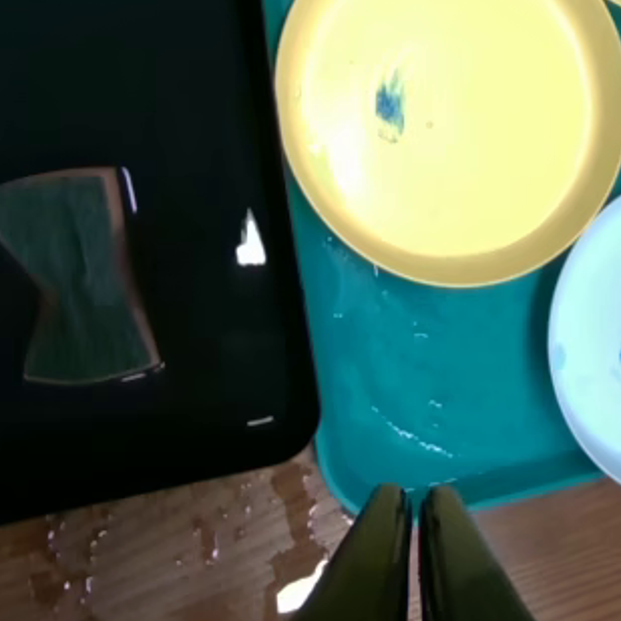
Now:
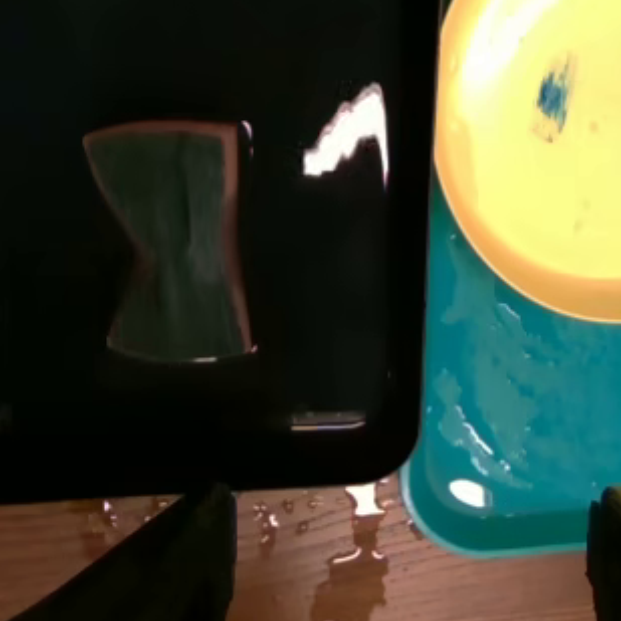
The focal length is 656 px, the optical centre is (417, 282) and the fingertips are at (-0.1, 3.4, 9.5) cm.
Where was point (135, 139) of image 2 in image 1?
[22, 188]
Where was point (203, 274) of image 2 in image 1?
[103, 298]
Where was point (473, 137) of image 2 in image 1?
[327, 149]
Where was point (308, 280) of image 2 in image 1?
[201, 294]
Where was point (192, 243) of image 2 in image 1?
[88, 272]
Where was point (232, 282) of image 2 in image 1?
[131, 302]
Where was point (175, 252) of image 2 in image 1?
[74, 282]
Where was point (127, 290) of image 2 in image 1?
[36, 325]
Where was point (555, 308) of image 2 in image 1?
[430, 282]
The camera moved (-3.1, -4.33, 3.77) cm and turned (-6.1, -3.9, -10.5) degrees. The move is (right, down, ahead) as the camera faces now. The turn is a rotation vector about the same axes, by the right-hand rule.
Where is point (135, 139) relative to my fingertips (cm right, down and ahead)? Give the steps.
In image 1: (22, 188)
Lens distortion: small
Corrected for the turn = (22, 188) rotated by (6.1, 3.9, 10.5) degrees = (100, 54)
Parallax in y = 54 - 139 = -85 px
Pixels from centre = 54 - 282 = -228 px
Depth = (focal length × move down - pixels from centre × move ahead) / parallax = (656 × (-4.33) - (-228) × 3.77) / (-85) = (-2840.48 - (-859.56)) / (-85) = -1980.92 / (-85) = 23.3 cm
Right of the camera = (x - centre x) × depth / focal length = (135 - 417) × 23.3 / 656 = -10.0 cm
Down from the camera = (y - centre y) × depth / focal length = (139 - 282) × 23.3 / 656 = -5.1 cm
From the fingertips = (right, down, depth) - fingertips = (-10.0, -5.1, 23.3) - (-0.1, 3.4, 9.5) = (-9.9, -8.5, 13.8) cm
Would closing now pinch that exact spot? no
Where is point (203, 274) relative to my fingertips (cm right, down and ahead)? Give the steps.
In image 1: (103, 298)
Lens distortion: small
Corrected for the turn = (103, 298) rotated by (6.1, 3.9, 10.5) degrees = (162, 177)
Parallax in y = 177 - 274 = -97 px
Pixels from centre = 177 - 282 = -105 px
Depth = (focal length × move down - pixels from centre × move ahead) / parallax = (656 × (-4.33) - (-105) × 3.77) / (-97) = (-2840.48 - (-395.85)) / (-97) = -2444.63 / (-97) = 25.2 cm
Right of the camera = (x - centre x) × depth / focal length = (203 - 417) × 25.2 / 656 = -8.2 cm
Down from the camera = (y - centre y) × depth / focal length = (274 - 282) × 25.2 / 656 = -0.3 cm
From the fingertips = (right, down, depth) - fingertips = (-8.2, -0.3, 25.2) - (-0.1, 3.4, 9.5) = (-8.1, -3.7, 15.7) cm
Would closing now pinch that exact spot? no
